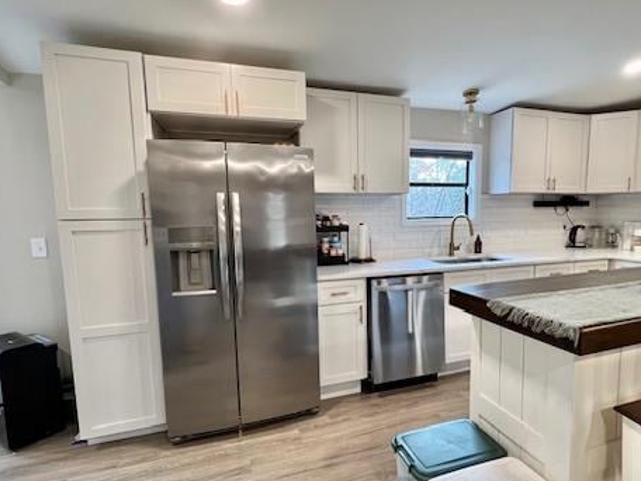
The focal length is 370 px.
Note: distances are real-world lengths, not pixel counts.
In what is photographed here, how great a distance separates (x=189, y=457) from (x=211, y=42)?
246 cm

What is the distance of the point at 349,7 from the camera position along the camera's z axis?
1.93 m

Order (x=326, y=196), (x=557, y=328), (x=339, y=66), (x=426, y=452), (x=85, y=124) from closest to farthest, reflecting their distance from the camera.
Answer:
(x=557, y=328), (x=426, y=452), (x=85, y=124), (x=339, y=66), (x=326, y=196)

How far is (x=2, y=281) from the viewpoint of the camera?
9.18 feet

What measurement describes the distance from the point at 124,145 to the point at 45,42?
616mm

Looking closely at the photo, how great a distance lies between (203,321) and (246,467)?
0.87 meters

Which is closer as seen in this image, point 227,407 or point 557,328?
point 557,328

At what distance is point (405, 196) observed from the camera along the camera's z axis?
3.51 m

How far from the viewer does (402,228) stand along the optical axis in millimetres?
3527

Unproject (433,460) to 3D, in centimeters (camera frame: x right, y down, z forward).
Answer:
(42, 80, 130)

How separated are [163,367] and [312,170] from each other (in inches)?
58.9

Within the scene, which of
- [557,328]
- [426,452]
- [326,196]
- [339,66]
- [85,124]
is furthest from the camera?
[326,196]

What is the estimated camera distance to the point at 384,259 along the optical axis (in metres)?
3.46

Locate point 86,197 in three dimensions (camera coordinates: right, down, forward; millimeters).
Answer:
(-1323, -238, 2268)

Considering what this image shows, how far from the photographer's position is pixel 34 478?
2121 mm

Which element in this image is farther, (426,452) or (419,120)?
(419,120)

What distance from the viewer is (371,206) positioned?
3435 mm

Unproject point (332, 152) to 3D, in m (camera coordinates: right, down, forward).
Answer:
(0.11, -0.69, 2.99)

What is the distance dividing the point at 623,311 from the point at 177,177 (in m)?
2.18

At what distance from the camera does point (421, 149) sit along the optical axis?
3.62 m

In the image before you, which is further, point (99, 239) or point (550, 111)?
point (550, 111)

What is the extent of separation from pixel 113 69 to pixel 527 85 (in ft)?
9.64

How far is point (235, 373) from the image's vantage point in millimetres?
2358
